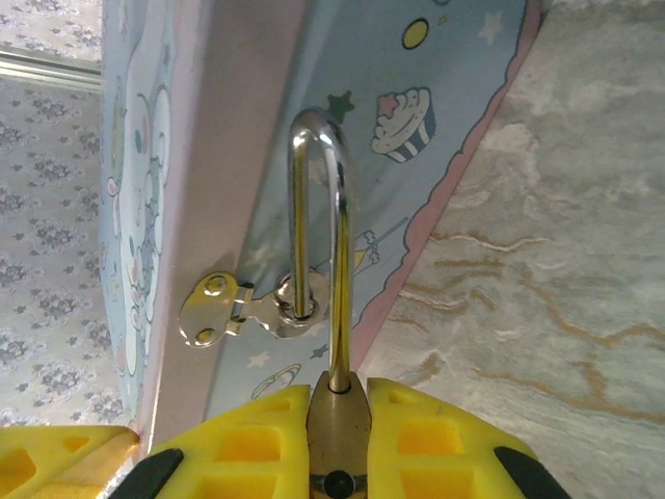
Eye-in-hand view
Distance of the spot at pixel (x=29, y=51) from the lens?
~67.9 cm
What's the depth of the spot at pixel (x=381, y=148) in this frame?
~8.8 cm
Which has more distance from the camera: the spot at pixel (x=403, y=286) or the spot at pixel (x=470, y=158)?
the spot at pixel (x=403, y=286)
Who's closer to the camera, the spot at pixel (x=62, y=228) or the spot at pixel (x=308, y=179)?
the spot at pixel (x=308, y=179)
